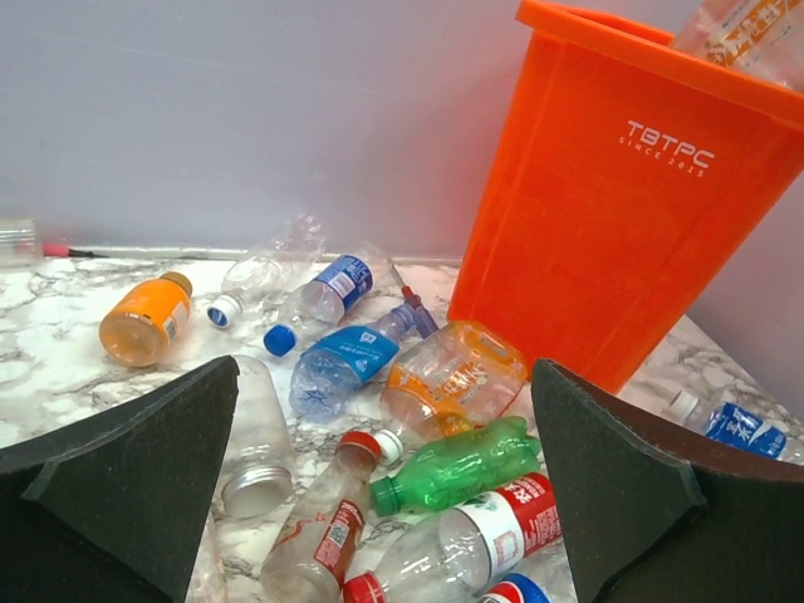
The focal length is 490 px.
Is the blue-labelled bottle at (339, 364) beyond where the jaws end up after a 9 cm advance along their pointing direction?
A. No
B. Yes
B. Yes

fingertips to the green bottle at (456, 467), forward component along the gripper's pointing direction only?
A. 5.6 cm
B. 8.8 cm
B. 8.8 cm

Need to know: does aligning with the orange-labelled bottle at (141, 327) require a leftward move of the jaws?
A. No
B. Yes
B. Yes

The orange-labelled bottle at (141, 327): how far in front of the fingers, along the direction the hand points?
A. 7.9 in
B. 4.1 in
A. 7.9 in

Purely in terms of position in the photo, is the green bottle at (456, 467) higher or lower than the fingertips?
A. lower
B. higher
A. lower

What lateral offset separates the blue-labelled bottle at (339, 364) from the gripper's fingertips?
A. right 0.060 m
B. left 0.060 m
B. left 0.060 m

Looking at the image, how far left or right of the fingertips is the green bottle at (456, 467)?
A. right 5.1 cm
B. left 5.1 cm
A. right 5.1 cm

